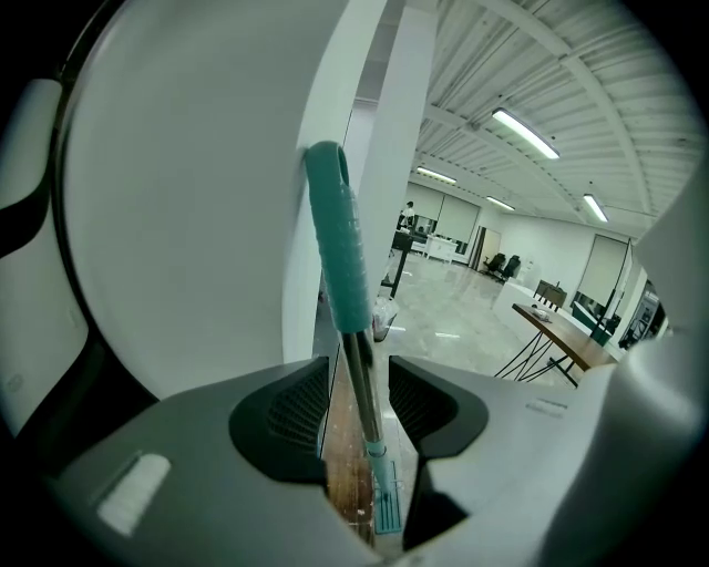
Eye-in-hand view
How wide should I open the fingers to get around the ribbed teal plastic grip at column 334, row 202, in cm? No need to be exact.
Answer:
That'd be about 2 centimetres.
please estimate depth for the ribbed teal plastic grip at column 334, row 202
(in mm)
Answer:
That's 71 millimetres.
